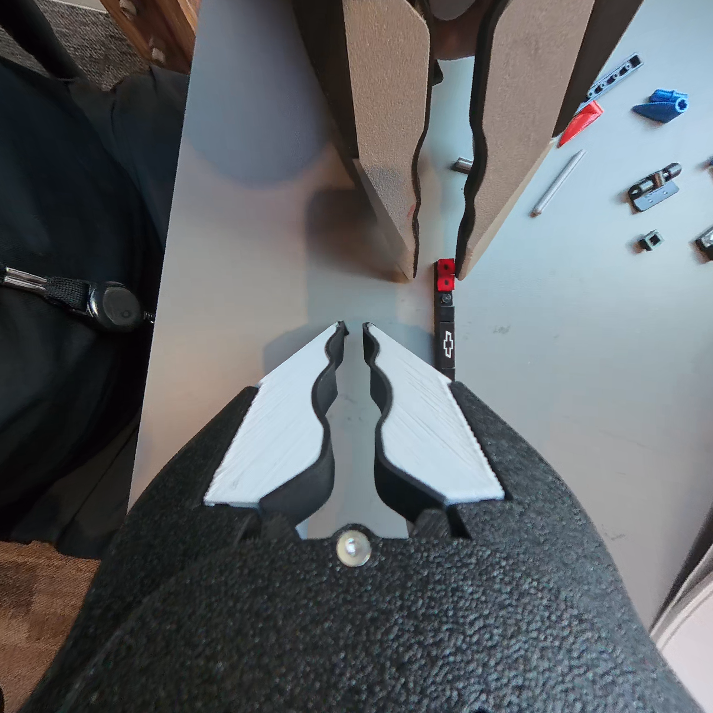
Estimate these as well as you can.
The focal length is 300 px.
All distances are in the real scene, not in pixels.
The segment joining point <247, 607> and point <591, 233> has a length of two hundred sixteen millimetres.
Point <527, 456> and point <64, 297> sit about two hundred twenty-five millimetres from each other.
Point <64, 297> lies at roughly one hundred sixty-two millimetres from the camera.
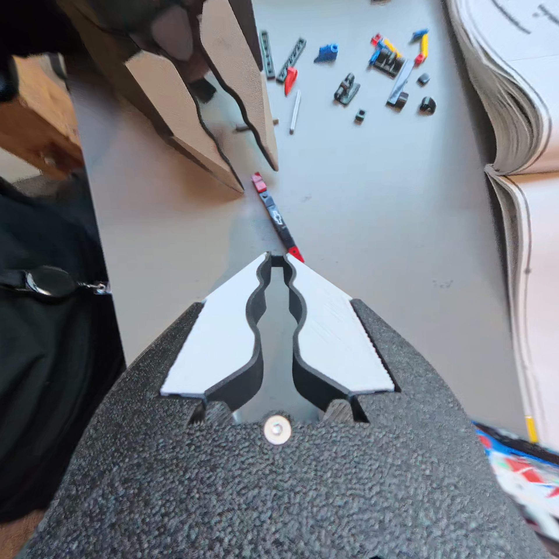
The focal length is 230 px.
The segment joining point <49, 103> and point <374, 85> has a length of nine hundred sixty-two millimetres.
Point <360, 237> and point <404, 373> sit about one hundred fifty-eight millimetres from each other.
Point <180, 5> lies at roughly one hundred thirty-three millimetres from the camera.
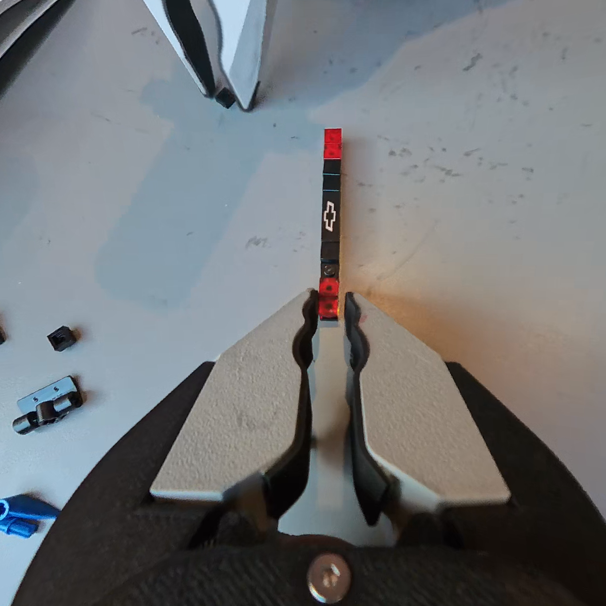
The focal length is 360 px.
The segment joining point <92, 422> and point <418, 417> has a length of one hundred forty millimetres.
Point <229, 497> and point <264, 257> sit about one hundred seventeen millimetres from each other.
Point <214, 36> lies at roughly two hundred six millimetres from the camera.
